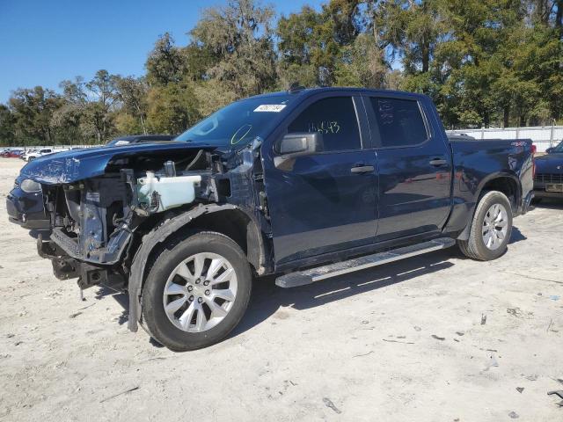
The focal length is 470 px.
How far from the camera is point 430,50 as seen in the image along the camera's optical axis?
38812 millimetres

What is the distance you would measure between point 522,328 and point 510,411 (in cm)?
130

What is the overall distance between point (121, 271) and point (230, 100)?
117 feet

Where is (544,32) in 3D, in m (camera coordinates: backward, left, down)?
(-34.34, -19.22, -13.00)

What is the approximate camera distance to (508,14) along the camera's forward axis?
35344mm

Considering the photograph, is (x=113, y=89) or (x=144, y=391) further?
(x=113, y=89)

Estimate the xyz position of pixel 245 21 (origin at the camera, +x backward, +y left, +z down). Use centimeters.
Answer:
(-4141, 313, -1668)

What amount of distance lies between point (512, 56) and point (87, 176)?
38.1 meters

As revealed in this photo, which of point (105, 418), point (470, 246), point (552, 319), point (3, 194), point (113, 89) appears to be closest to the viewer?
point (105, 418)

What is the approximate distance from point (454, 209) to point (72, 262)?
3901 mm

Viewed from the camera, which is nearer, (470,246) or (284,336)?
(284,336)

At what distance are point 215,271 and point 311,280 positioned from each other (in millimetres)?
800

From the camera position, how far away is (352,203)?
425 centimetres

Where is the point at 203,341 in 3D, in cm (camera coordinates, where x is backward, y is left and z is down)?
(-355, 59, 99)

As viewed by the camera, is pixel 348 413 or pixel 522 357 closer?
pixel 348 413

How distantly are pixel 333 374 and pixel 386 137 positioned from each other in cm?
240

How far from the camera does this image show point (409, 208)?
15.5 feet

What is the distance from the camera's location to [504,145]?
18.9ft

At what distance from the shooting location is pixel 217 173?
366 cm

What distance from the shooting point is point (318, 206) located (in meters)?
4.03

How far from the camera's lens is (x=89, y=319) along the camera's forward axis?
422 cm

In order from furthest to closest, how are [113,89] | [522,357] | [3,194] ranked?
[113,89]
[3,194]
[522,357]

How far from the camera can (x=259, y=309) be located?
14.4 feet
